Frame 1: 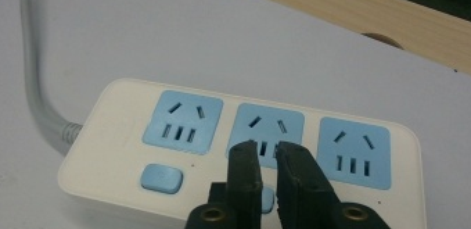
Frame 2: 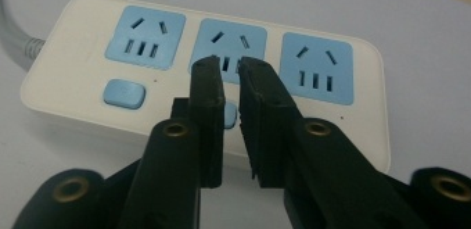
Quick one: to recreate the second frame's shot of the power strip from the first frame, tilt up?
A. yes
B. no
B.
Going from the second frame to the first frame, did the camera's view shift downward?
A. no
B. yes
A.
